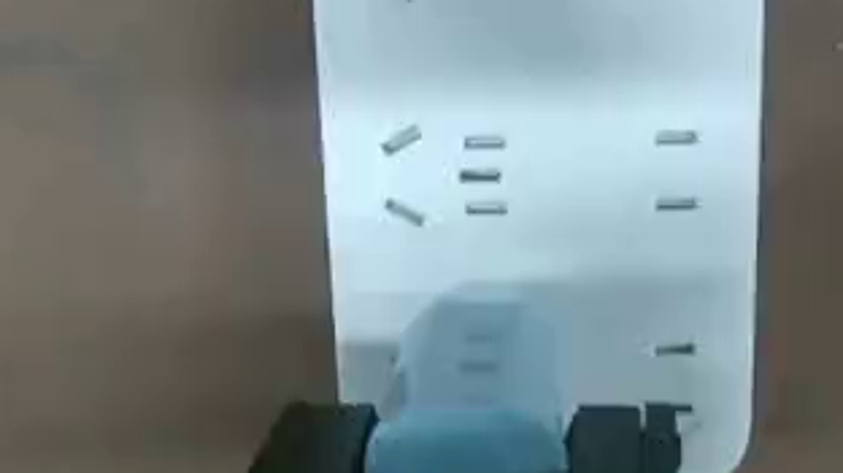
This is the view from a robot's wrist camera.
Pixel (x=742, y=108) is 0.02 m above the work surface.
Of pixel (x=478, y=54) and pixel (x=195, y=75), pixel (x=478, y=54) is higher.
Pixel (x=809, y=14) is 0.00 m above the work surface.
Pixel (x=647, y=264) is 0.02 m above the work surface.
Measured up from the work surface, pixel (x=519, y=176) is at 0.02 m.
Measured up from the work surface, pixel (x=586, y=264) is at 0.02 m.
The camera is 0.20 m above the work surface.
